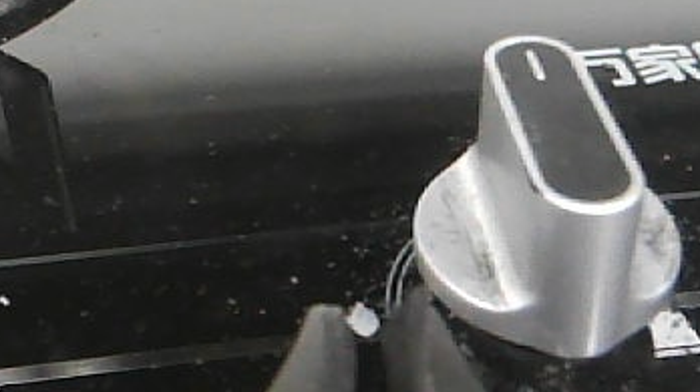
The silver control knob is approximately 38 mm in width.
